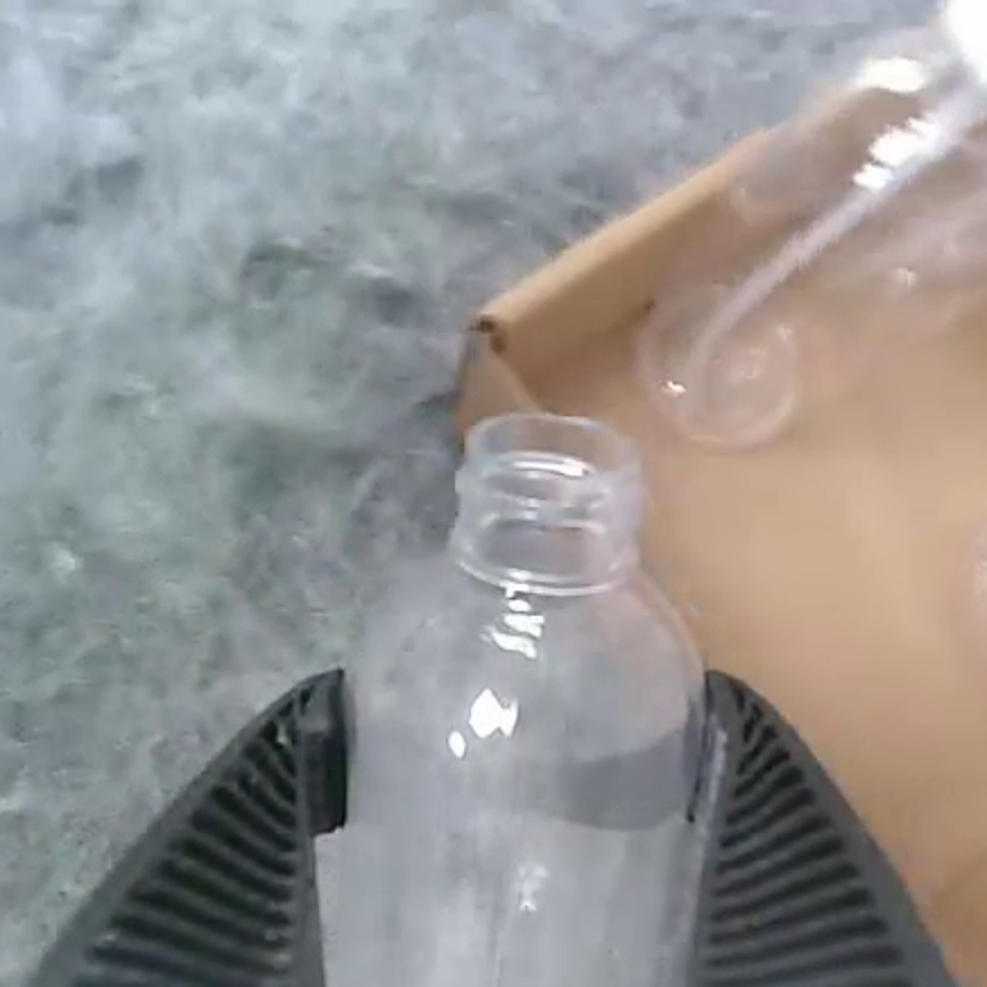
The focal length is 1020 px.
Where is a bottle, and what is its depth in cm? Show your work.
Location: (508, 904)
Edges: (356, 748), (696, 755)
Span in pixels = √((696 − 356)² + (755 − 748)²) = 340 px
True span ≈ 4.3 cm
Distance from the camera = focal length × true span / span in pixels = 1020 × 4.3 / 340 = 12.9 cm
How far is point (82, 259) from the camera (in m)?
0.217
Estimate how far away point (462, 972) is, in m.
0.135
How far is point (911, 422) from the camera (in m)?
0.258
